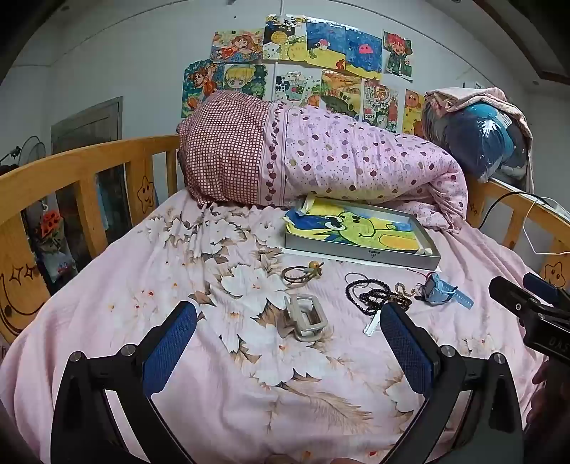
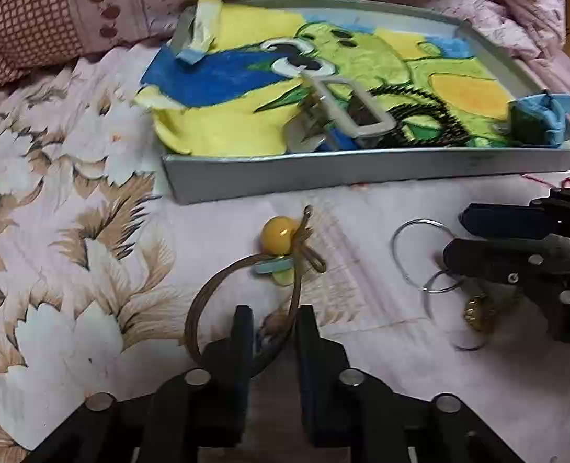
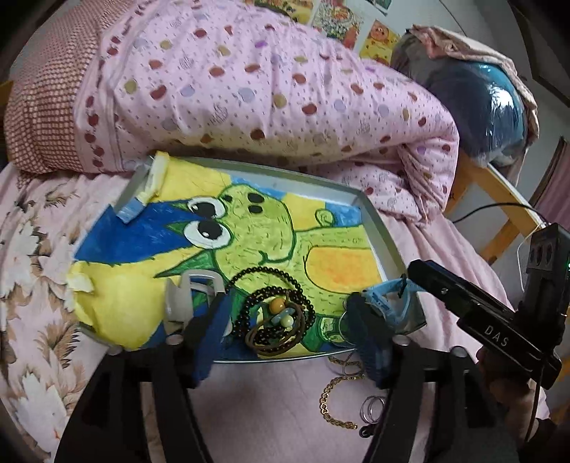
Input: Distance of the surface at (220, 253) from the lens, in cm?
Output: 22.7 cm
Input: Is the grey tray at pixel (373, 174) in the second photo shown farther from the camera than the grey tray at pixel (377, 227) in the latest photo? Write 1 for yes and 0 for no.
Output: 0
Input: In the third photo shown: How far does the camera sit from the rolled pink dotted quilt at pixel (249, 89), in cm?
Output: 21.2 cm
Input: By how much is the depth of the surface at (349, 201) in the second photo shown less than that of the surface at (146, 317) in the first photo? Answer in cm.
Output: 5.8 cm
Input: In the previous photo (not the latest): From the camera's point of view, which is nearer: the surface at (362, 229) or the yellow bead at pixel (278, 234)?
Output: the yellow bead at pixel (278, 234)
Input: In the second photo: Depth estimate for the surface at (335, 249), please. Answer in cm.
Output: 15.3 cm
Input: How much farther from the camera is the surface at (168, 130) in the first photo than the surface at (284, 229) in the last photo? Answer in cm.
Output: 78.3 cm
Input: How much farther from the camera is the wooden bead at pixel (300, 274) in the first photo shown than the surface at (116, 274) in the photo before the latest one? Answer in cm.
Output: 23.0 cm
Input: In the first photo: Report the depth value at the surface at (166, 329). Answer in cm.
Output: 7.9 cm
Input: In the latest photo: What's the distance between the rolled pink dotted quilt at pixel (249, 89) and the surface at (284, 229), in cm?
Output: 18.4 cm
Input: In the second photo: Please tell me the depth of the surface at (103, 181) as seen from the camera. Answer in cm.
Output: 17.4 cm
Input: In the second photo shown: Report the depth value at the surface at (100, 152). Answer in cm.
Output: 18.9 cm
